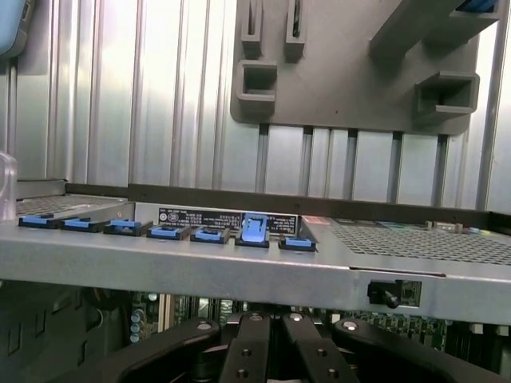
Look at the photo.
The grey holder at pixel [445, 96] appears at a camera distance of 10.2 inches.
In reality, the grey holder at pixel [445, 96] is 1.8 inches wide.
